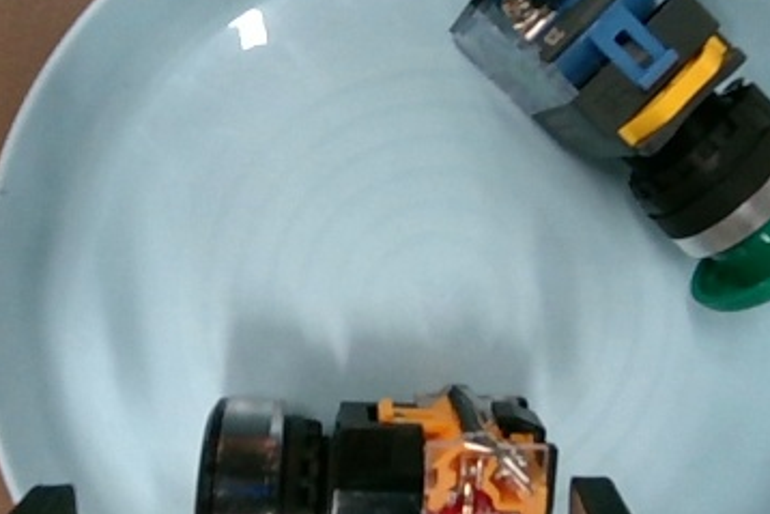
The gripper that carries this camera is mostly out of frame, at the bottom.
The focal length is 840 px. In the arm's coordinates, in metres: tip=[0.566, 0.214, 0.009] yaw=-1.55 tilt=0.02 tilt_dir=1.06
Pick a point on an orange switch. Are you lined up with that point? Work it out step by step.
Orange switch: at (388, 500)
Spot straight below the gripper: (328, 498)
Offset right in the picture ≈ 0.012 m
Offset up in the picture ≈ 0.007 m
Picture right, in the arm's axes = (cos(yaw), sin(yaw)) = (cos(-1.55), sin(-1.55)) = (0.021, -1.000)
Picture up, in the arm's axes = (-sin(yaw), cos(yaw)) = (1.000, 0.021)
Move = offset right × picture right + offset up × picture up = 0.012 × (0.021, -1.000) + 0.007 × (1.000, 0.021) = (0.007, -0.012) m
Goal = tip + move = (0.566, 0.214) + (0.007, -0.012) = (0.573, 0.202) m
Length of the move = √(0.007² + (-0.012)²) = 0.014 m
Lined up (within 0.02 m)? 0.014 < 0.02, so yes
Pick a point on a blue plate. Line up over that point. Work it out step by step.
Blue plate: at (117, 194)
Spot straight below the gripper: (328, 498)
Offset right in the picture ≈ -0.046 m
Offset up in the picture ≈ 0.059 m
Picture right, in the arm's axes = (cos(yaw), sin(yaw)) = (cos(-1.55), sin(-1.55)) = (0.021, -1.000)
Picture up, in the arm's axes = (-sin(yaw), cos(yaw)) = (1.000, 0.021)
Move = offset right × picture right + offset up × picture up = -0.046 × (0.021, -1.000) + 0.059 × (1.000, 0.021) = (0.058, 0.047) m
Goal = tip + move = (0.566, 0.214) + (0.058, 0.047) = (0.624, 0.261) m
Length of the move = √(0.058² + 0.047²) = 0.075 m
Lined up before the move (within 0.02 m)? 0.075 ≥ 0.02, so no
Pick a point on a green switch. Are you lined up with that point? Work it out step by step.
Green switch: at (652, 121)
Spot straight below the gripper: (328, 498)
Offset right in the picture ≈ 0.059 m
Offset up in the picture ≈ 0.073 m
Picture right, in the arm's axes = (cos(yaw), sin(yaw)) = (cos(-1.55), sin(-1.55)) = (0.021, -1.000)
Picture up, in the arm's axes = (-sin(yaw), cos(yaw)) = (1.000, 0.021)
Move = offset right × picture right + offset up × picture up = 0.059 × (0.021, -1.000) + 0.073 × (1.000, 0.021) = (0.074, -0.057) m
Goal = tip + move = (0.566, 0.214) + (0.074, -0.057) = (0.640, 0.157) m
Length of the move = √(0.074² + (-0.057)²) = 0.093 m
Lined up (within 0.02 m)? 0.093 ≥ 0.02, so no
